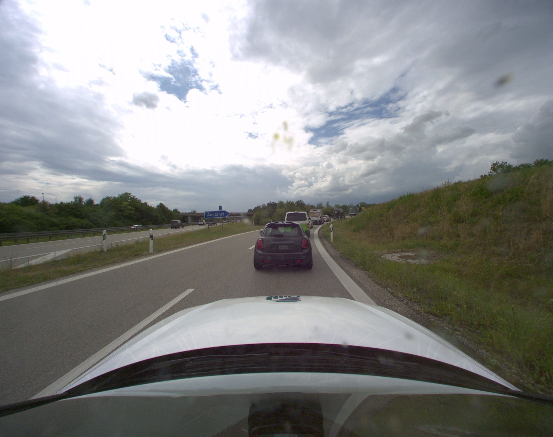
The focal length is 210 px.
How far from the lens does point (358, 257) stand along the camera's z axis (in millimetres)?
7235

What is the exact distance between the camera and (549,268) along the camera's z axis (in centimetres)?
435

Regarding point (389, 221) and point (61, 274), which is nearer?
point (61, 274)

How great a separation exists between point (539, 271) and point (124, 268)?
10.9m

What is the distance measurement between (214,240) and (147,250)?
4.35 metres

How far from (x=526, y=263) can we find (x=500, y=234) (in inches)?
66.5

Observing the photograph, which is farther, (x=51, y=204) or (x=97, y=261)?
(x=51, y=204)

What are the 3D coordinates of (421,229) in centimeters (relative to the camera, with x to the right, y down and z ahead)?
(713, 61, 1043)

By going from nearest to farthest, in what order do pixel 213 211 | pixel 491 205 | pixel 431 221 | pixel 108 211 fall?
1. pixel 491 205
2. pixel 431 221
3. pixel 213 211
4. pixel 108 211

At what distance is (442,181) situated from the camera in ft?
41.6

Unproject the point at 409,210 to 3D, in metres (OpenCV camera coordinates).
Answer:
(8.69, -0.45, 13.96)

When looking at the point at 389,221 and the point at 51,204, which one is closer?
the point at 389,221

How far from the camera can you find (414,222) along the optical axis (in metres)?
11.6

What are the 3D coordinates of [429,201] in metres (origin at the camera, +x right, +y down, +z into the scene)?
(9.00, -0.94, 12.50)

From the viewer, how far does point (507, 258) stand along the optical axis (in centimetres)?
556

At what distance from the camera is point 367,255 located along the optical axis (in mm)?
7344

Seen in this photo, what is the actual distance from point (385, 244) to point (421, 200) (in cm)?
613

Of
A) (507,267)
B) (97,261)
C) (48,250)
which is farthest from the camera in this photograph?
(48,250)

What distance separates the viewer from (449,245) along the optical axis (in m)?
7.52

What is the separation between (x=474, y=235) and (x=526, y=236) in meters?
1.35

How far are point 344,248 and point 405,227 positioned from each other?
500 cm

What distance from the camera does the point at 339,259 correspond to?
7907 mm

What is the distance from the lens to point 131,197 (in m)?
71.9
